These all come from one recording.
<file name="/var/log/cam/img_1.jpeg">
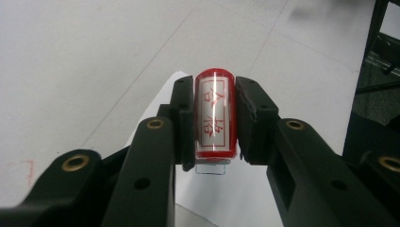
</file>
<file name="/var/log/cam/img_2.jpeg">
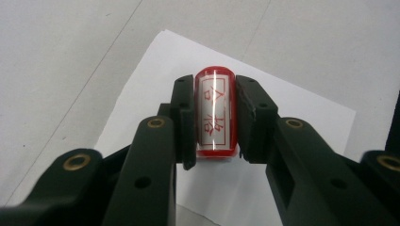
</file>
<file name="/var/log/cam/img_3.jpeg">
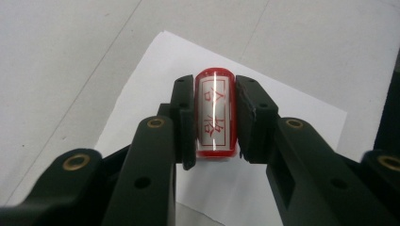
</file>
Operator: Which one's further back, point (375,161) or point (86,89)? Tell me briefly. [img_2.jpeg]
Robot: I think point (86,89).
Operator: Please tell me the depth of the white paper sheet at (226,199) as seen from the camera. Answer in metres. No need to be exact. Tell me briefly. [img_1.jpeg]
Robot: 0.16 m or so.
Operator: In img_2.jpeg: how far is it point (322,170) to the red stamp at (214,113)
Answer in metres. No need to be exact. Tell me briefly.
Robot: Roughly 0.06 m.
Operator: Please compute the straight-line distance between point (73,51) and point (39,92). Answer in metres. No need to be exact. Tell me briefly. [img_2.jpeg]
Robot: 0.04 m
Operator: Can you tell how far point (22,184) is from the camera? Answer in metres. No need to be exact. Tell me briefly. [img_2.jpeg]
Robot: That's 0.13 m.
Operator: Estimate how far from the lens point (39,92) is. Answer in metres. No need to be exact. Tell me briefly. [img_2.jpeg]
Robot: The depth is 0.14 m.
